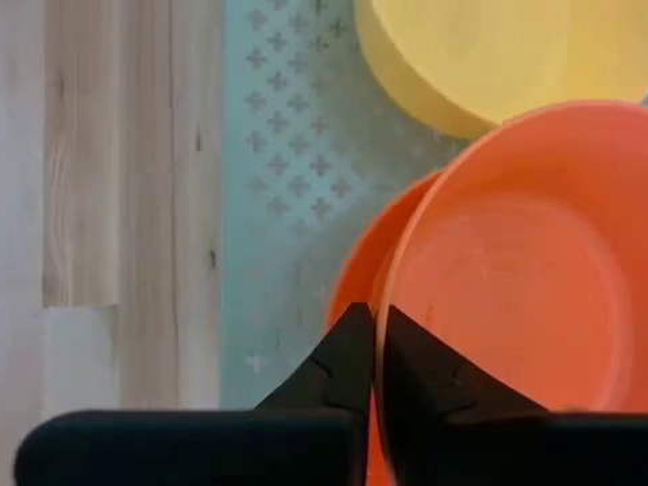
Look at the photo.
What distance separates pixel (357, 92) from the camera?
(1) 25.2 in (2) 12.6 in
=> (2) 12.6 in
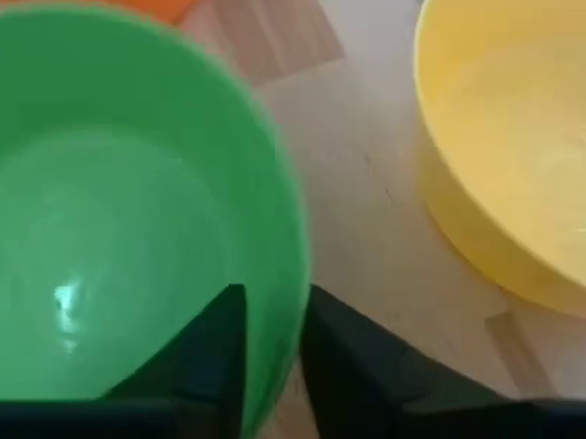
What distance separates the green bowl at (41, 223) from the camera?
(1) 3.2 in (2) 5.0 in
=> (2) 5.0 in
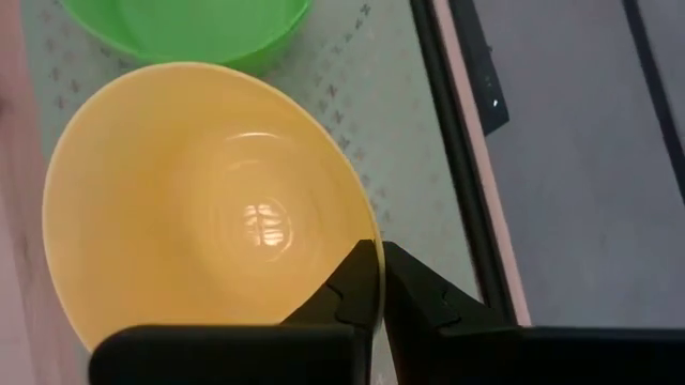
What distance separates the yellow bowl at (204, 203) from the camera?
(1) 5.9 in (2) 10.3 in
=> (1) 5.9 in
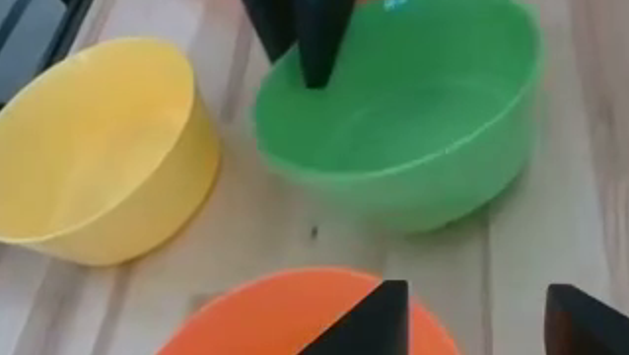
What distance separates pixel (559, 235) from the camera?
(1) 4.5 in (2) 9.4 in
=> (2) 9.4 in
